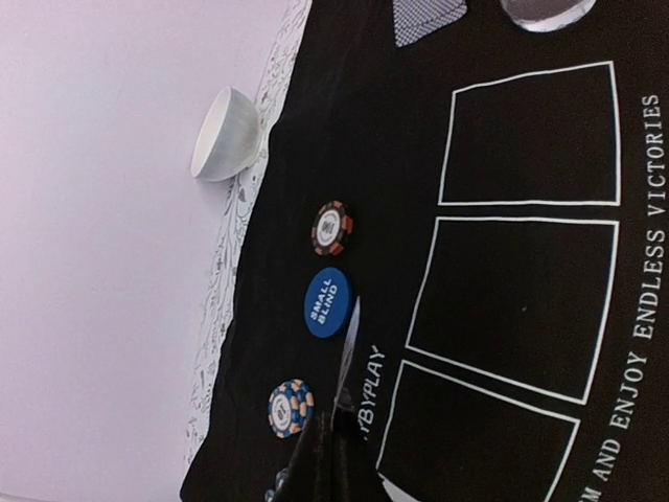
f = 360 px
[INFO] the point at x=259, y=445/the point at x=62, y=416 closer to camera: the point at x=259, y=445
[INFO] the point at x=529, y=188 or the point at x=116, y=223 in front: the point at x=529, y=188
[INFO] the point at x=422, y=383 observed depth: 16.5 cm
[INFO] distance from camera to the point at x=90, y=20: 34.1 cm
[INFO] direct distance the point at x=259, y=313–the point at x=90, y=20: 45.4 cm
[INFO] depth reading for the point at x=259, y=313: 31.9 cm
